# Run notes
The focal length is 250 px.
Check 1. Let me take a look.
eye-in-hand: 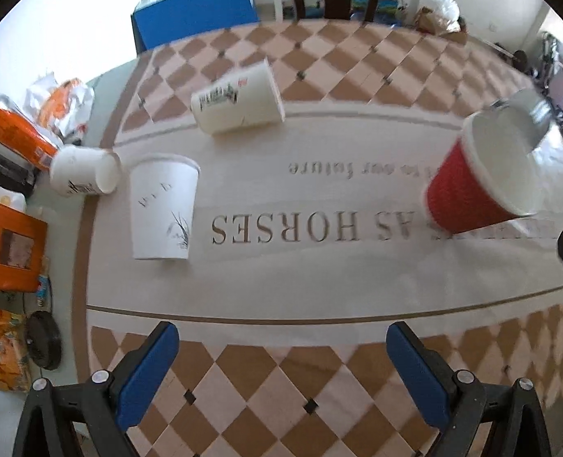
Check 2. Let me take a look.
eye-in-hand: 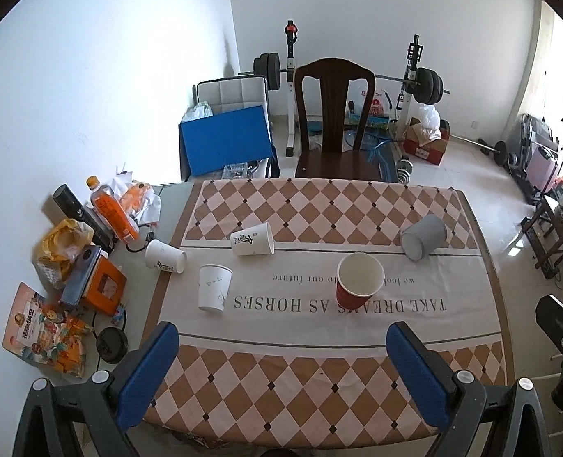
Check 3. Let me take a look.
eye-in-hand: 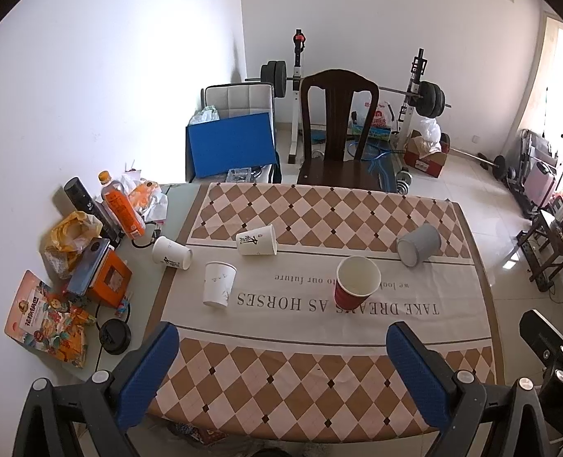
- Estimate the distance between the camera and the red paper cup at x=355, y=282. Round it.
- The depth is 50 cm.
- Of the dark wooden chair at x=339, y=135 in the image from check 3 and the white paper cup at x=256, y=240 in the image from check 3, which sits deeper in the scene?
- The dark wooden chair, by depth.
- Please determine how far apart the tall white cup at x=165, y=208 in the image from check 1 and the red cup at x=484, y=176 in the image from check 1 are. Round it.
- About 24 cm.
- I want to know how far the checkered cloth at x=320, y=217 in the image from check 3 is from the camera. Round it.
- Approximately 70 cm.
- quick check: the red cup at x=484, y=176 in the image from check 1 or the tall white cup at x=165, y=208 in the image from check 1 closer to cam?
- The red cup is nearer.
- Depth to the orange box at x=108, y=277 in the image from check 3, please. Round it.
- I'd estimate 50 cm.
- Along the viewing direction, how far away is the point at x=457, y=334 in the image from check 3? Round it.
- I'd say 46 cm.
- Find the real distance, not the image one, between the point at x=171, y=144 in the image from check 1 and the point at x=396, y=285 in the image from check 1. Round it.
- Roughly 30 cm.
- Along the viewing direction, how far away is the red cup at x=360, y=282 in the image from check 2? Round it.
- About 46 cm from the camera.
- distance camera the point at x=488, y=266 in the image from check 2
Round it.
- About 52 cm.
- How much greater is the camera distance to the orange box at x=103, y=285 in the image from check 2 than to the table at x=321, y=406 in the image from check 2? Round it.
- About 10 cm further away.
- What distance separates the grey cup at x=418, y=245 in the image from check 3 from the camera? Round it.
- Close to 54 cm.
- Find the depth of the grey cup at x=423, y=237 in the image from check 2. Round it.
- The grey cup at x=423, y=237 in the image from check 2 sits about 51 cm away.
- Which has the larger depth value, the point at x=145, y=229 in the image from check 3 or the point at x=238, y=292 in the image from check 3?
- the point at x=145, y=229 in the image from check 3
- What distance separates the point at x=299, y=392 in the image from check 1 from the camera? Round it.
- It's roughly 19 cm from the lens.
